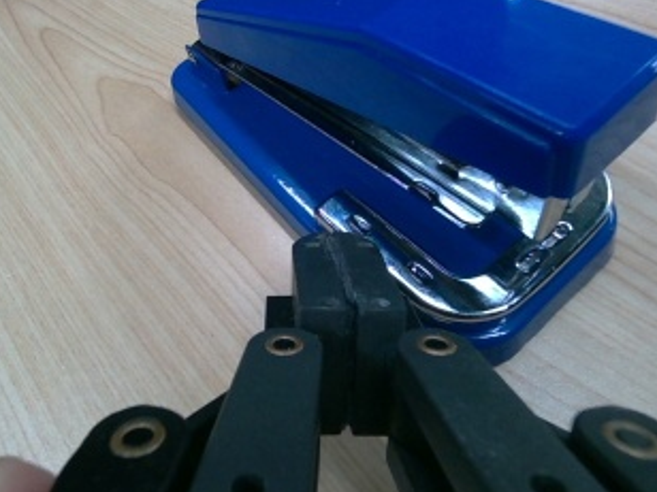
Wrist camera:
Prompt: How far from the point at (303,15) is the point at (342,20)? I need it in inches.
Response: 0.5

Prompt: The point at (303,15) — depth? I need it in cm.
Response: 9.1

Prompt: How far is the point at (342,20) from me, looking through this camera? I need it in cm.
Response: 8.3

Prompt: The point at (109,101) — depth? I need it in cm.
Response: 16.7

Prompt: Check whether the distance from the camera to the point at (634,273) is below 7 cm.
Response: No.

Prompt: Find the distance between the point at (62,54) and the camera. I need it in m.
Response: 0.189

